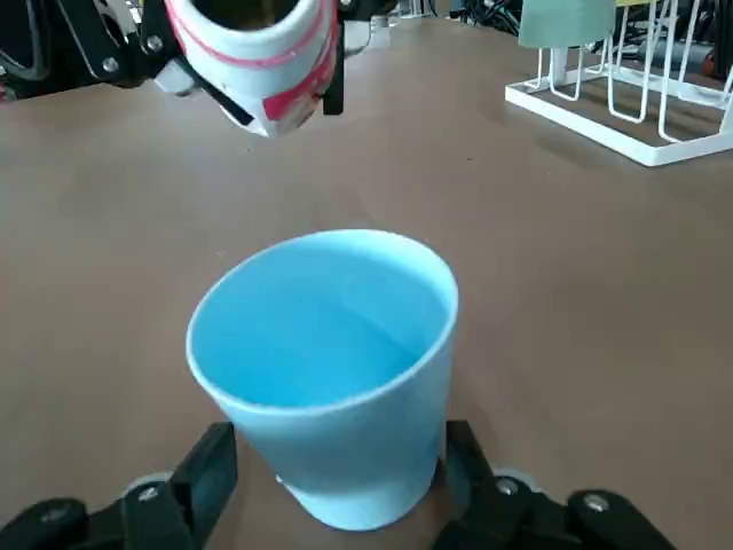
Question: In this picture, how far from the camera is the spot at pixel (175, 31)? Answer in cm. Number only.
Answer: 16.8

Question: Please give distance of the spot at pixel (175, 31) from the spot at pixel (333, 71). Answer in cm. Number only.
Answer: 6.8

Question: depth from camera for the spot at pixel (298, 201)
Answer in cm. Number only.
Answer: 37.5

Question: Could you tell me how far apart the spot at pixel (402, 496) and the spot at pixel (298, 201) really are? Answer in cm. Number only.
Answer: 27.6

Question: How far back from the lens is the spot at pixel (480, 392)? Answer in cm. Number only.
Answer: 19.2

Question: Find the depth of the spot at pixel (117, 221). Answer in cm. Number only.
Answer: 39.9

